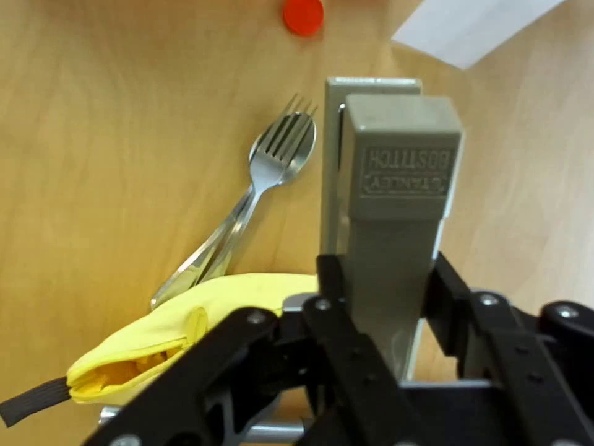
<question>Has the fork at pixel <269, 167> got more than 170 mm of space between it and the camera?</question>
<answer>Yes</answer>
<question>Has the surface at <218, 291> got more than 800 mm of space between it and the camera?</question>
<answer>No</answer>
<question>Has the stapler at pixel <404, 155> got more than 200 mm of space between it and the camera?</question>
<answer>No</answer>
<question>Has the surface at <405, 99> got more than 300 mm of space between it and the camera?</question>
<answer>No</answer>
<question>Has the surface at <135, 306> got more than 280 mm of space between it and the camera?</question>
<answer>Yes</answer>
<question>Has the surface at <558, 357> got more than 59 mm of space between it and the camera?</question>
<answer>Yes</answer>
<question>what depth is the surface at <140, 259> at
I need it in mm.</question>
<answer>351 mm.</answer>
